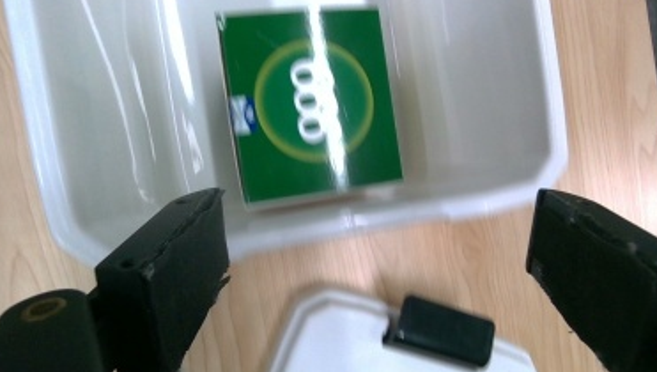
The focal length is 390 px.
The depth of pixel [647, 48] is 30 centimetres.
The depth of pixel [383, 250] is 26 centimetres.
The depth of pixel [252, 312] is 25 centimetres.
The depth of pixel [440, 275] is 27 centimetres.
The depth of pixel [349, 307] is 23 centimetres.
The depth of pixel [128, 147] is 23 centimetres.
